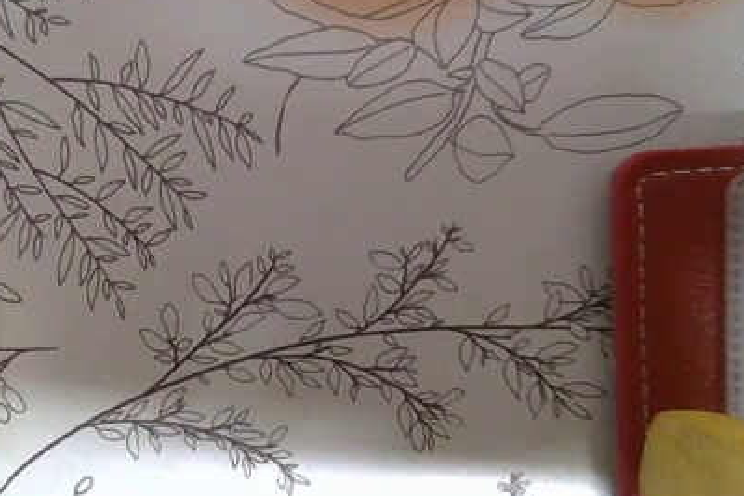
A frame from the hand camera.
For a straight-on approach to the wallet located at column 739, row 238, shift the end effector 6.2 cm to the right and 2.2 cm up.
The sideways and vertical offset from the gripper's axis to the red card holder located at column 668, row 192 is 5.2 cm to the right and 2.7 cm up.
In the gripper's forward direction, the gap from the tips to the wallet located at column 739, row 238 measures 1.7 cm.
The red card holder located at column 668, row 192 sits 10.0 cm from the camera.
